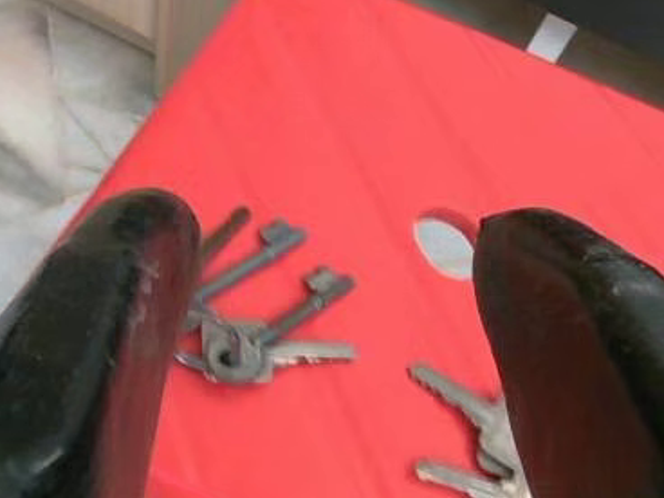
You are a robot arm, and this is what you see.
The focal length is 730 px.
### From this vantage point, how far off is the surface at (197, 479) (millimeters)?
217 mm.

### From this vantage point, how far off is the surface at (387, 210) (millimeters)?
284 mm.

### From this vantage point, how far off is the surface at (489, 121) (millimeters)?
325 mm.

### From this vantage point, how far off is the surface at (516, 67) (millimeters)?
349 mm.

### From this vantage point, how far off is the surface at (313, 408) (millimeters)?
235 mm.

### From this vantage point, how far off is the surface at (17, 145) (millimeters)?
779 mm.

